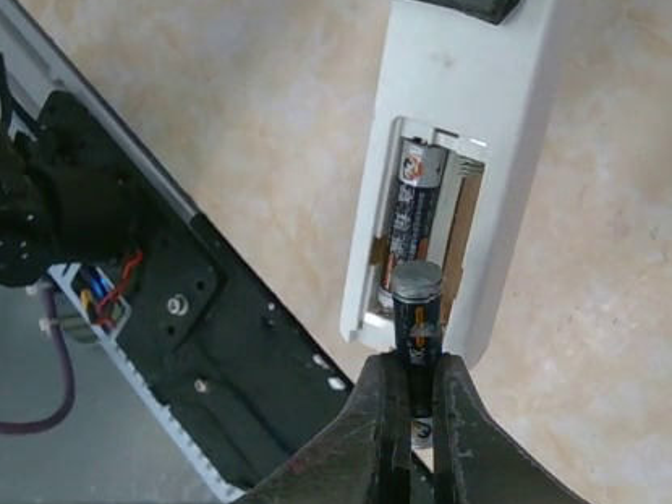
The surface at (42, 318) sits 54.1 cm from the camera.
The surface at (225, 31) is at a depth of 44.9 cm.
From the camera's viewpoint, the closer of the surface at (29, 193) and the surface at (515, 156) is the surface at (515, 156).
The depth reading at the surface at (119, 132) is 50.3 cm.
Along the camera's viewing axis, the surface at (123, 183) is 48.2 cm out.
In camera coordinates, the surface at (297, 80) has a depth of 42.1 cm.
